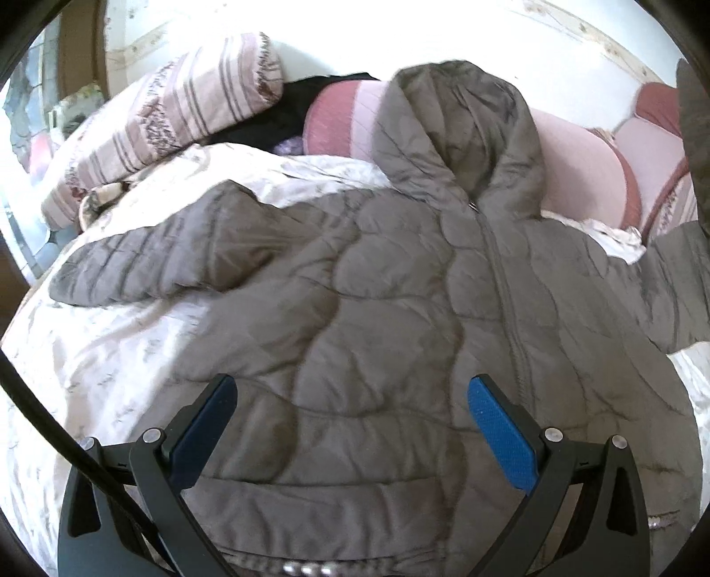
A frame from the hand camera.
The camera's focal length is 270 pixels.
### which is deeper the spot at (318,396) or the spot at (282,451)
The spot at (318,396)

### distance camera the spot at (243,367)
6.7 inches

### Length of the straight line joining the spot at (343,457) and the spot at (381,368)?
2.5 inches

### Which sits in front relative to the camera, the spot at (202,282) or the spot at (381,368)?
The spot at (381,368)

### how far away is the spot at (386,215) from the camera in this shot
12.5 inches

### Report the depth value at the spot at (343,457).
5.4 inches

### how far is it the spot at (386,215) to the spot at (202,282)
8.6 inches

